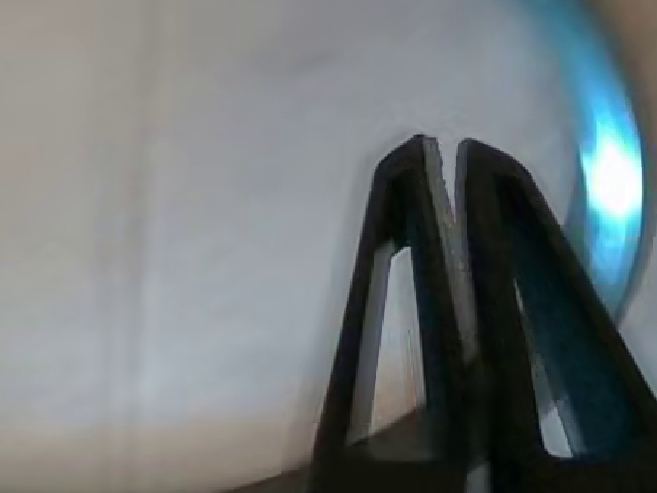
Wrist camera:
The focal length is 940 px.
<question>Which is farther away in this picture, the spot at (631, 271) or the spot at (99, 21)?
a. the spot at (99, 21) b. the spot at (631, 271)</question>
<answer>b</answer>
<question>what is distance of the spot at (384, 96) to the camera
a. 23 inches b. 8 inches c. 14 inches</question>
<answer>b</answer>
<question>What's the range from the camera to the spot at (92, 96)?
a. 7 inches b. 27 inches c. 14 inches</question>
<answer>a</answer>
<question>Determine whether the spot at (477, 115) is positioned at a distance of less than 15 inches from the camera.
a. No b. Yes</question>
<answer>b</answer>
